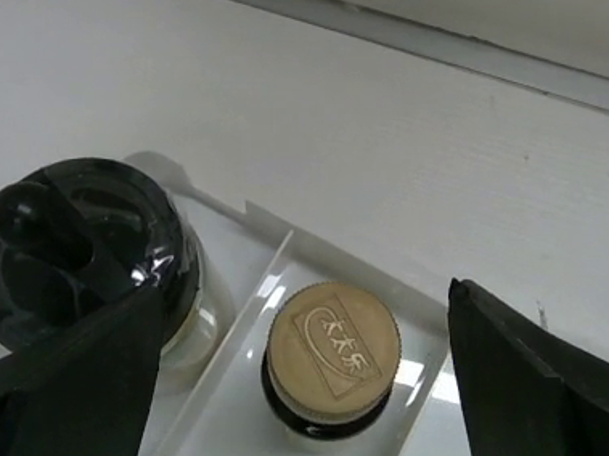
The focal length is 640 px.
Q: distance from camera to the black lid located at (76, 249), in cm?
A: 16.6cm
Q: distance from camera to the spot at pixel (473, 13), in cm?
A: 32.9cm
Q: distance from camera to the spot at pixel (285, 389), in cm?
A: 12.5cm
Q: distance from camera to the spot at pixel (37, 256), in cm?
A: 16.4cm
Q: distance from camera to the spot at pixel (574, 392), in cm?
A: 8.1cm
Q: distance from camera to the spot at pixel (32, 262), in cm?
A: 17.6cm
